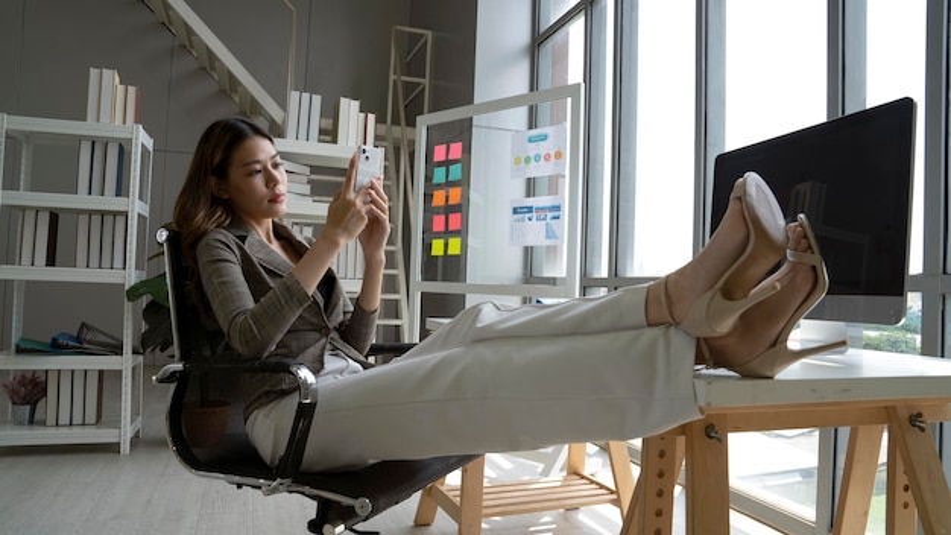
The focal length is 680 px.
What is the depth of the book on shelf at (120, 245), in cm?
304.5
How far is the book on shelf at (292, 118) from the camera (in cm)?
405.3
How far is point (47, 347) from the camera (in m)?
2.982
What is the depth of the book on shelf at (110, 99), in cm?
310.7
